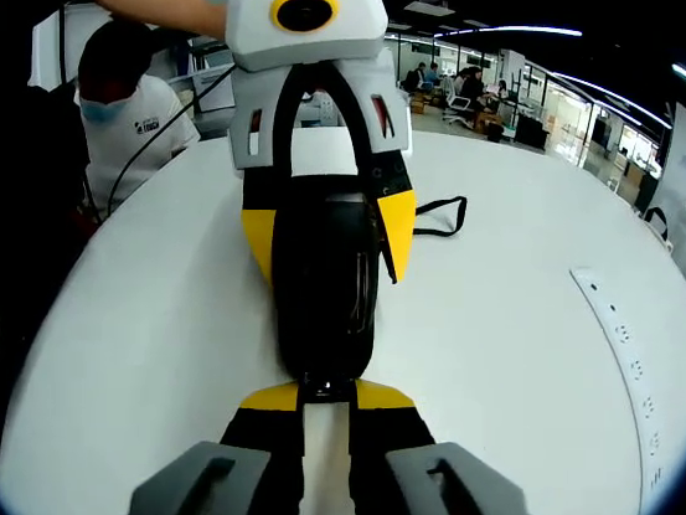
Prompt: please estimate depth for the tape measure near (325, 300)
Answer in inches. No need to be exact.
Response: I'd estimate 4 in.

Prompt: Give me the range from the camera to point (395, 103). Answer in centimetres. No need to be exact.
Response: 12 cm.

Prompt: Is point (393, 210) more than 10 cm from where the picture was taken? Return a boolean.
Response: True

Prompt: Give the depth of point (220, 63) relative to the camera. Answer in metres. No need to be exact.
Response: About 1.03 m.

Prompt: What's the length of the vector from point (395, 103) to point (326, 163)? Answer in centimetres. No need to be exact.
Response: They're about 24 cm apart.

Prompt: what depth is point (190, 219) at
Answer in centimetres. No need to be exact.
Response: Looks like 25 cm.

